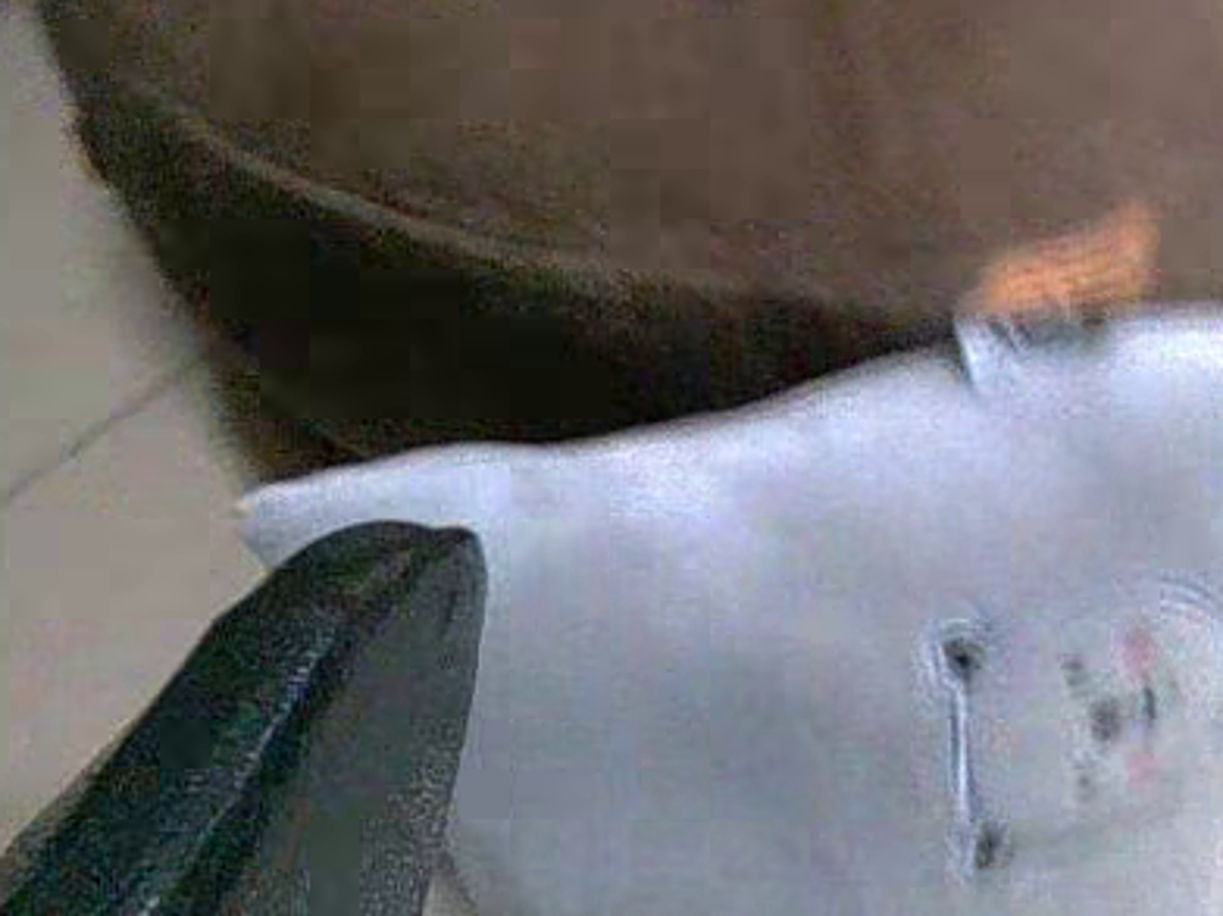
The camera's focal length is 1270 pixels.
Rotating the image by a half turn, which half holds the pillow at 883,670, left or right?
Left

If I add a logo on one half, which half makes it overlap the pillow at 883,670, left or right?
Right

